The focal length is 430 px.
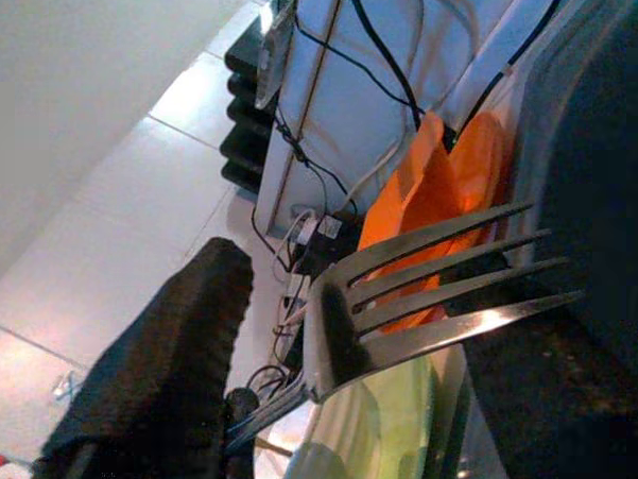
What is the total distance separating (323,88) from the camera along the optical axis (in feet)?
1.723

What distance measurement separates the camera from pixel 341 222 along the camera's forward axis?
73.5 centimetres

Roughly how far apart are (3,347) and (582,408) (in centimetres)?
97.9

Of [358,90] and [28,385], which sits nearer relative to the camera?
[358,90]

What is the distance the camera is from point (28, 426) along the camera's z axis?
0.755m

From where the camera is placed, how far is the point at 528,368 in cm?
7.1

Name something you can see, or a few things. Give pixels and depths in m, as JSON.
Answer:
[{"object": "tines", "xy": [437, 293], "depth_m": 0.083}]

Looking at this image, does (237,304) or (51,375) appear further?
(51,375)

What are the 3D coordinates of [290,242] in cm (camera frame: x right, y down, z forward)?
(-6.1, 0.6, 88.1)

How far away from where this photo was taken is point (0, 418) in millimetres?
755

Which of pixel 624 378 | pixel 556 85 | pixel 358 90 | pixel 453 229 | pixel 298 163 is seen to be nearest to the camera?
pixel 624 378

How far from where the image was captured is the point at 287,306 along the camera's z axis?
81.7cm

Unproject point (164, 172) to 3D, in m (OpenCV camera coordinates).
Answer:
(-0.350, -0.150, 0.949)

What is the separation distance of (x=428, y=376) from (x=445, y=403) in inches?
0.66

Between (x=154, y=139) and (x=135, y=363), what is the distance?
39.66 inches

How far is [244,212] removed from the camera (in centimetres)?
94.6

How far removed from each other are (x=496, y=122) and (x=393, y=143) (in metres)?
0.216

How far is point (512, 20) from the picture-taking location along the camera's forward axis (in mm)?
386
